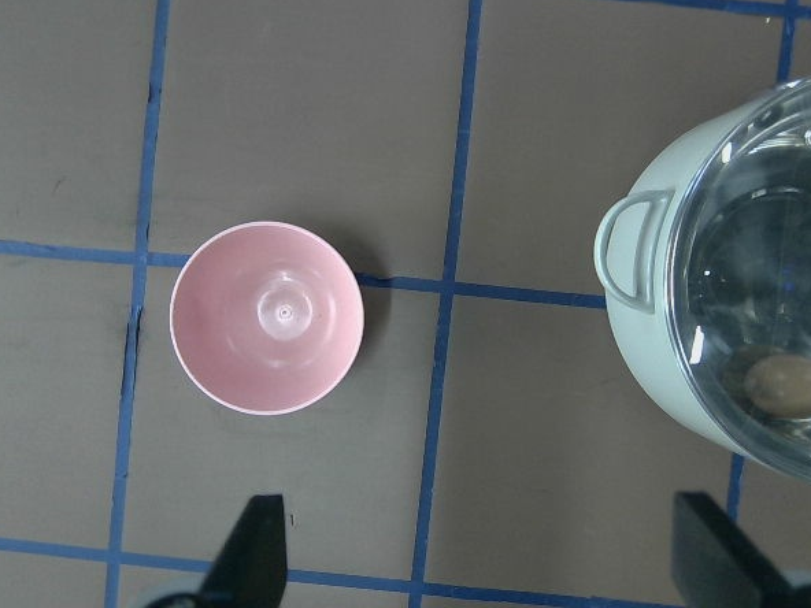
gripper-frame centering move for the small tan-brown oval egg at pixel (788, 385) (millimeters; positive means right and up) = (235, -42)
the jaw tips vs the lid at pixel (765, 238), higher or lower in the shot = lower
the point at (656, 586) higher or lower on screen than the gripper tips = lower
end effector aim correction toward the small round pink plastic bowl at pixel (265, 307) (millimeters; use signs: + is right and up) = (-137, 3)
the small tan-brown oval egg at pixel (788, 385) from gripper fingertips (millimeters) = 358
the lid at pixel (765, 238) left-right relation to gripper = right
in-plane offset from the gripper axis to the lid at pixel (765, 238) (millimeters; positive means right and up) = (228, 57)
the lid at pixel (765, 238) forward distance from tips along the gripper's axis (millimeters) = 295
